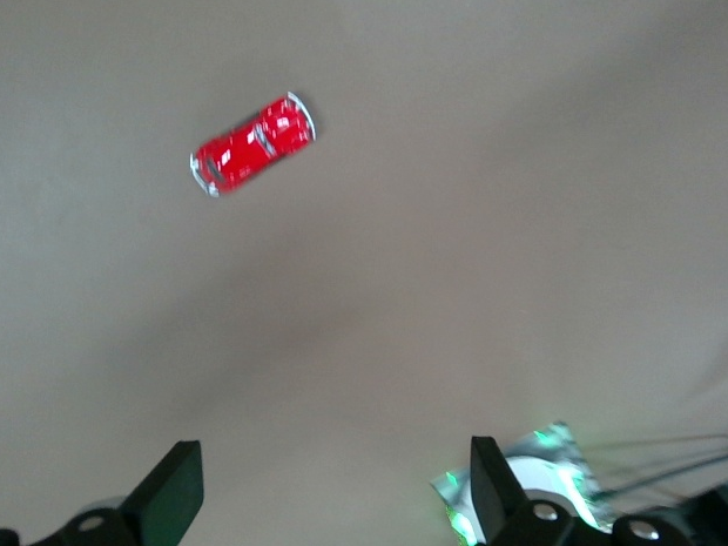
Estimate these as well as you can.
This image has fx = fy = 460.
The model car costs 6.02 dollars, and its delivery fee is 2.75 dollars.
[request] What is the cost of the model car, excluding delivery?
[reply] The model car costs 6.02 dollars.
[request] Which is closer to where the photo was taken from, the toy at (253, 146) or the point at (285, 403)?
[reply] the toy at (253, 146)
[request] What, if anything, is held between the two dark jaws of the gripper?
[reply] Nothing.
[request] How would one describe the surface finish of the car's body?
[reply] It is smooth and glossy, with small bright reflections.
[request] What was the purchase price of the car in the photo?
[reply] The photo cannot tell.
